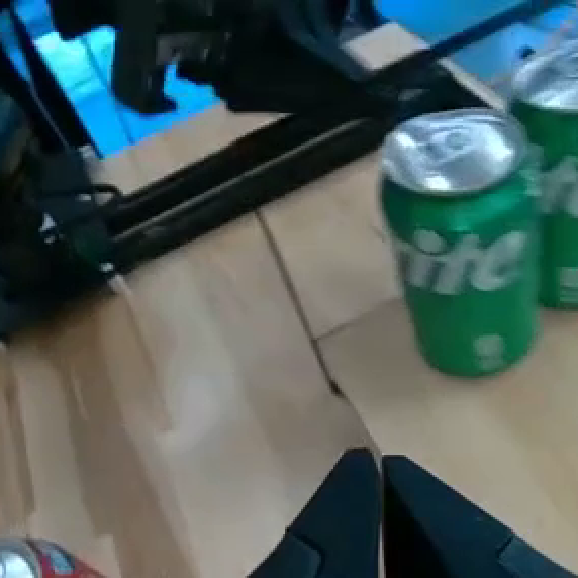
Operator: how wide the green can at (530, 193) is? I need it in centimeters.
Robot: 6.2 centimeters.
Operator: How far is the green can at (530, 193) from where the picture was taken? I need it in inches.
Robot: 10.2 inches.
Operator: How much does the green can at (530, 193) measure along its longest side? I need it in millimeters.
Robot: 126 millimeters.
